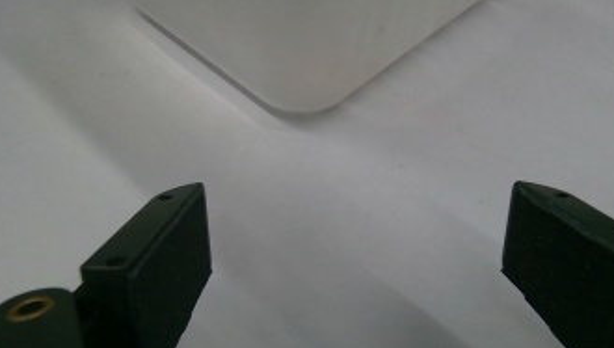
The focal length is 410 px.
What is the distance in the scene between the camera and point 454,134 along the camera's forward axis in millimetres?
166

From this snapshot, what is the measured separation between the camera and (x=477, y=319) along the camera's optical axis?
12.0 cm

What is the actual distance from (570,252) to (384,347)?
0.199ft

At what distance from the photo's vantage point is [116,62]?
177mm

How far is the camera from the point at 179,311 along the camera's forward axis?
7.8cm

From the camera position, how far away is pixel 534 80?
19.1cm

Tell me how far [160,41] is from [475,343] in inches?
6.92

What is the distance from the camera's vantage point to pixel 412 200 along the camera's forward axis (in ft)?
0.475

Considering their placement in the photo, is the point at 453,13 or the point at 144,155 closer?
the point at 144,155

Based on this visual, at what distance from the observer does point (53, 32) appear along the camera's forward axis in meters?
0.187

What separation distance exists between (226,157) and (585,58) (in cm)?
19.2

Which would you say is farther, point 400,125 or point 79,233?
point 400,125

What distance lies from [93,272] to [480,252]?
0.116 meters

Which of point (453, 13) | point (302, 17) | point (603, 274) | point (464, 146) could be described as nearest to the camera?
point (603, 274)

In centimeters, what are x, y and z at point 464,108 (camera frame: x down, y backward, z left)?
(-2.9, -17.5, -6.9)

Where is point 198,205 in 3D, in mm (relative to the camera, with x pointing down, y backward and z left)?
(7, -89, 24)

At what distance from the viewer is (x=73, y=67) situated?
17.4 centimetres

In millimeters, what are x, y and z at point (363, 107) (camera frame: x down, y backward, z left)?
(-28, -171, -24)

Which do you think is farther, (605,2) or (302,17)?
(605,2)

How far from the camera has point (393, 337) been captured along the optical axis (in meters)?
0.115

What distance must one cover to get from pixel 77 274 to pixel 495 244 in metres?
0.133

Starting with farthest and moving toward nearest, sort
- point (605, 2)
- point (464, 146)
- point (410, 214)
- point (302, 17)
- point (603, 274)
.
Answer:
1. point (605, 2)
2. point (464, 146)
3. point (410, 214)
4. point (302, 17)
5. point (603, 274)

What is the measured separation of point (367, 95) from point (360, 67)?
0.91 inches
